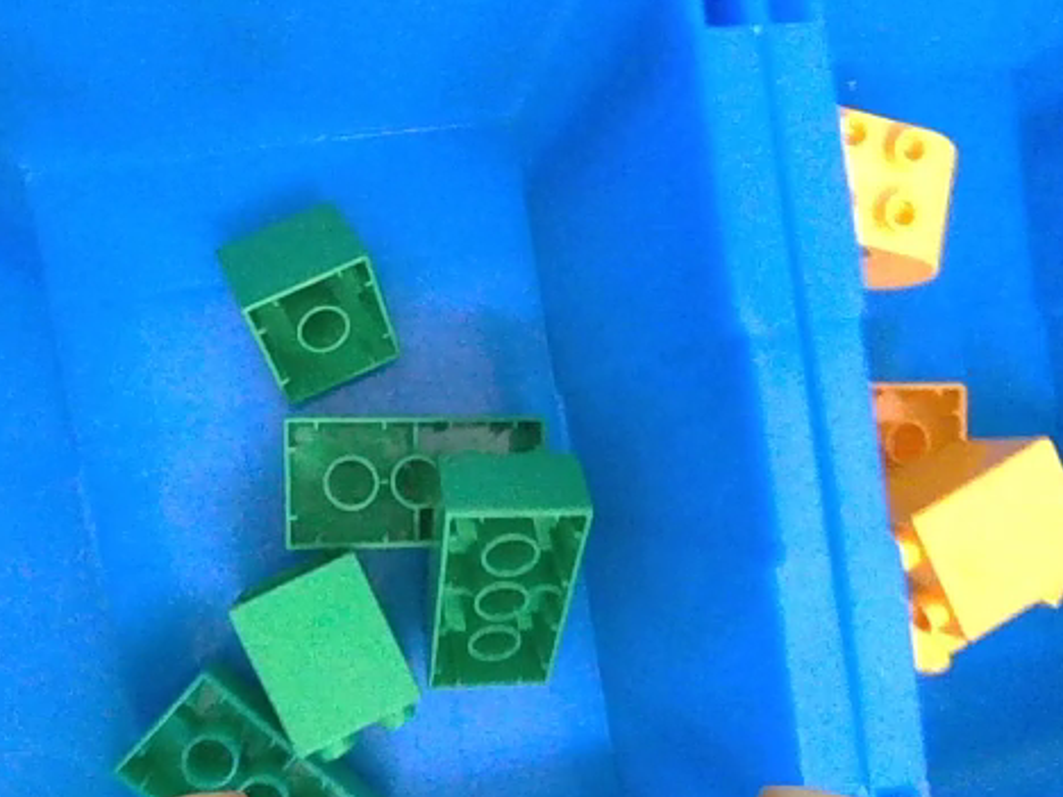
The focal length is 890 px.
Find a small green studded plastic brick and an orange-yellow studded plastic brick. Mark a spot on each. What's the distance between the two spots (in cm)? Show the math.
Small green studded plastic brick: pixel (303, 278), depth: about 20.9 cm
Orange-yellow studded plastic brick: pixel (898, 164), depth: about 21.5 cm
Difference across the image: about 14.6 cm
Depth difference = 21.5 - 20.9 = 0.6 cm
Straight-line distance = sqrt(difference across the image^2 + depth difference^2) = sqrt(14.6^2 + 0.6^2) = 14.6 cm
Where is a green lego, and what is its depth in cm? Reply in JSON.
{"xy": [514, 516], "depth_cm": 19.1}
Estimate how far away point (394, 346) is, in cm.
22.5
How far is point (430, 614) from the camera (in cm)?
21.7
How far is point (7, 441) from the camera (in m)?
0.183
